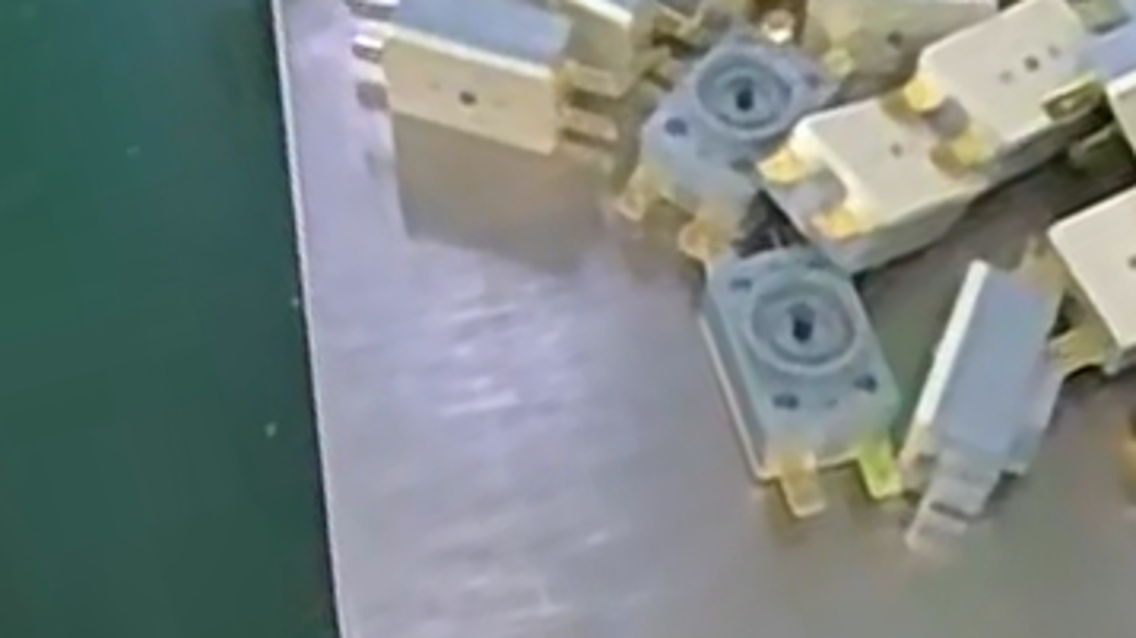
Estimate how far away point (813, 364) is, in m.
0.371
